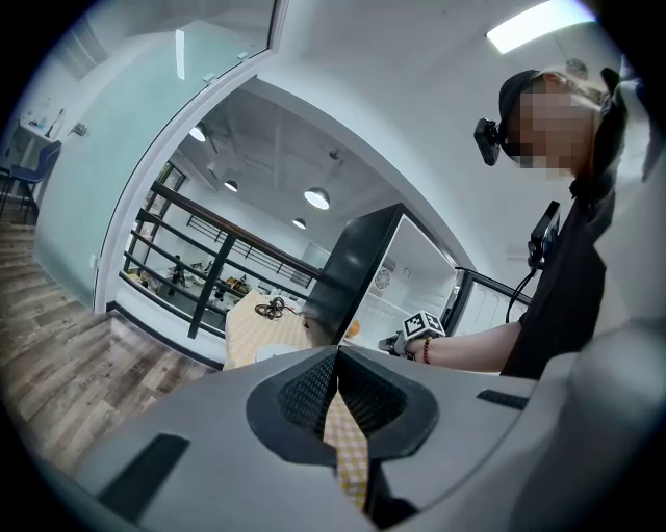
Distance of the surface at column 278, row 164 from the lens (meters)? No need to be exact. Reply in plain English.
The estimated depth of the surface at column 278, row 164 from the camera is 3.42 meters.

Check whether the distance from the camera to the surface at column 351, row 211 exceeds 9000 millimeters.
no

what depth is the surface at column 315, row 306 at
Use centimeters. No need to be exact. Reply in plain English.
Measured from the camera, the surface at column 315, row 306 is 57 centimeters away.

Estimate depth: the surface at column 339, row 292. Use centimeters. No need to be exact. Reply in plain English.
The camera is separated from the surface at column 339, row 292 by 46 centimeters.

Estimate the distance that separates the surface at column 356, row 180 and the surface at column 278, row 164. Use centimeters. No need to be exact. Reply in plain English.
The surface at column 356, row 180 and the surface at column 278, row 164 sit about 206 centimeters from each other.

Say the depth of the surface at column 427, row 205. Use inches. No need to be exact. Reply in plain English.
In this image, the depth of the surface at column 427, row 205 is roughly 59 inches.

